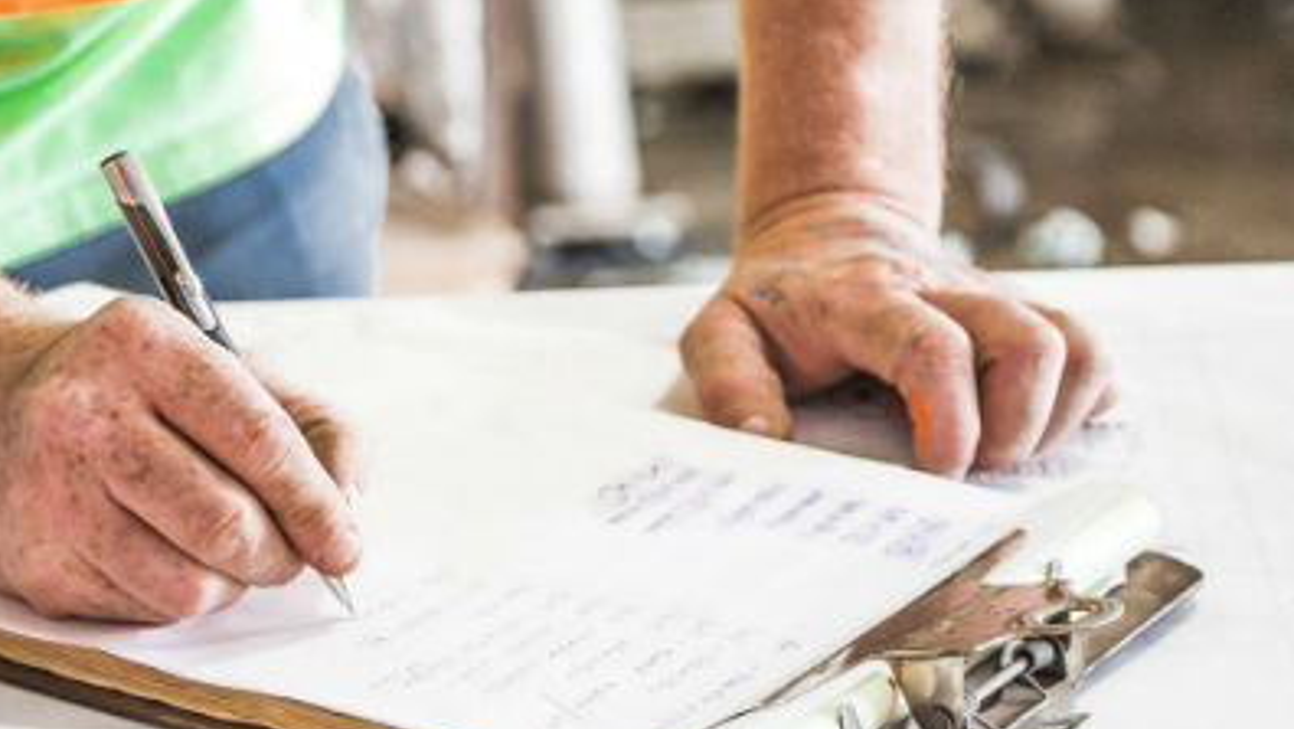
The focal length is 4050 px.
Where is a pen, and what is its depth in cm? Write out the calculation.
Pixel: (178, 279)
Edges: (112, 155), (354, 612)
Apparent size = sqrt((354 - 112)^2 + (612 - 155)^2) = 517 px
Physical size ≈ 13.1 cm
Depth = focal length * physical size / apparent size = 4050 * 13.1 / 517 = 102.6 cm
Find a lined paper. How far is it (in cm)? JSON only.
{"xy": [472, 544], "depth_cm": 99.4}
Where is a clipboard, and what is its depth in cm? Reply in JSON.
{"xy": [815, 724], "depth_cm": 88.0}
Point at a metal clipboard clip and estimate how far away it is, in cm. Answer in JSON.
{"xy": [981, 675], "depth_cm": 91.3}
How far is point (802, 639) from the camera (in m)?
0.93
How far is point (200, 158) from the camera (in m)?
1.31
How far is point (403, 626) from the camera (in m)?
0.95
